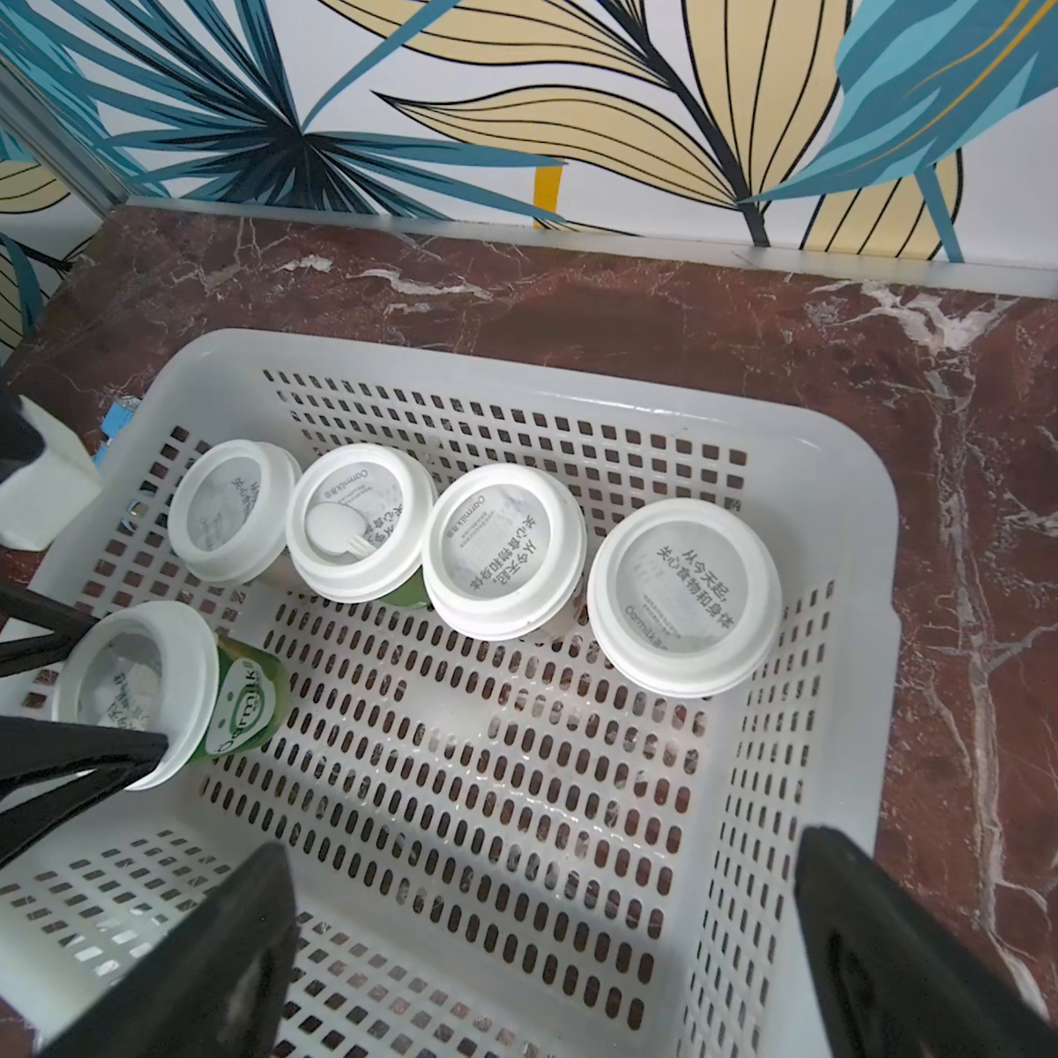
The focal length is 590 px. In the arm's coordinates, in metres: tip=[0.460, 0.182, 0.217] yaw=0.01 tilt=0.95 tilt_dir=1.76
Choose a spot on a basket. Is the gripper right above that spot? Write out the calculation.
Basket: at (536, 828)
Spot straight below the gripper: (649, 845)
Offset right in the image ≈ -0.052 m
Offset up in the image ≈ 0.006 m
Image right, in the arm's axes = (cos(yaw), sin(yaw)) = (cos(0.01), sin(0.01)) = (1.000, 0.010)
Image up, in the arm's axes = (-sin(yaw), cos(yaw)) = (-0.010, 1.000)
Move = offset right × image right + offset up × image up = -0.052 × (1.000, 0.010) + 0.006 × (-0.010, 1.000) = (-0.052, 0.005) m
Target = tip + move = (0.460, 0.182) + (-0.052, 0.005) = (0.408, 0.187) m
Distance to move = √((-0.052)² + 0.005²) = 0.052 m
Lined up (within 0.02 m)? 0.052 ≥ 0.02, so no
